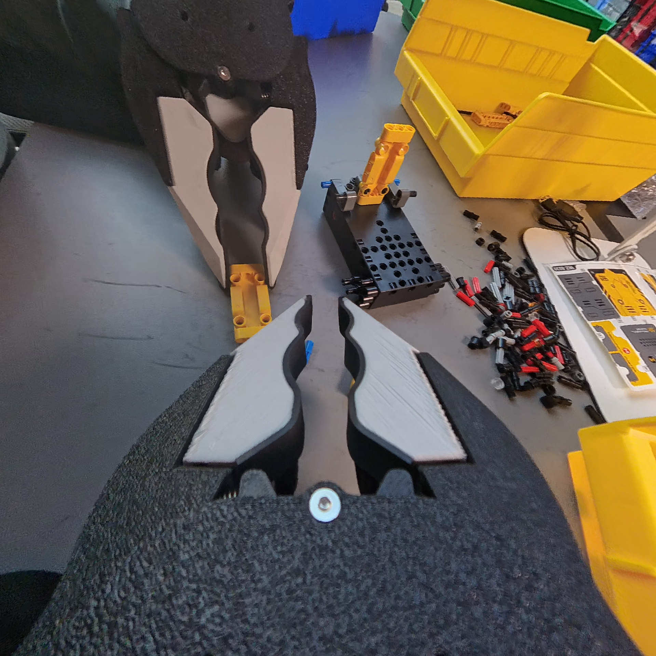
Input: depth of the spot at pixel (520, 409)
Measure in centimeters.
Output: 19.7 centimeters.
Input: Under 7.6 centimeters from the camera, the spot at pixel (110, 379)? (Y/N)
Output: N.
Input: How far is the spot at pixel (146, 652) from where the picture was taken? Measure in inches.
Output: 1.4 inches.
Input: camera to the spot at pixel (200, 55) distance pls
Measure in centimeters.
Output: 13.5 centimeters.
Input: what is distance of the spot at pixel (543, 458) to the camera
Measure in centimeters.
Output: 18.4 centimeters.
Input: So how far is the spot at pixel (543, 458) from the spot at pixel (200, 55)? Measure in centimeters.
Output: 30.6 centimeters.
